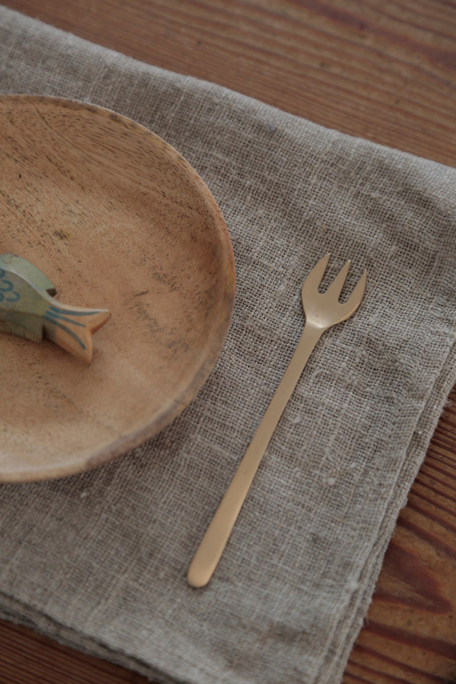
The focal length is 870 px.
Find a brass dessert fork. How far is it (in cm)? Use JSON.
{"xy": [249, 464], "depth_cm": 30.4}
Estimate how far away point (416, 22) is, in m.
0.398
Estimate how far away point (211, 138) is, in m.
0.352
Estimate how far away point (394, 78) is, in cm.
38.9
